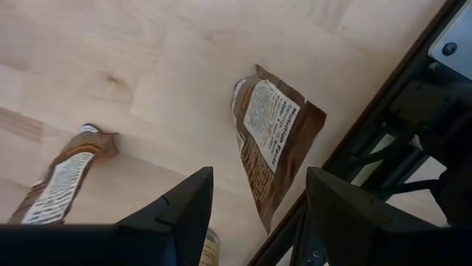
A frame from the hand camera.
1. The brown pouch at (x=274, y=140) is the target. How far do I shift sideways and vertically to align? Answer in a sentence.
Translate 1.0 cm to the right and 0.6 cm up.
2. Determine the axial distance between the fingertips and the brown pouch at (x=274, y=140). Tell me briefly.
Roughly 2.6 cm.
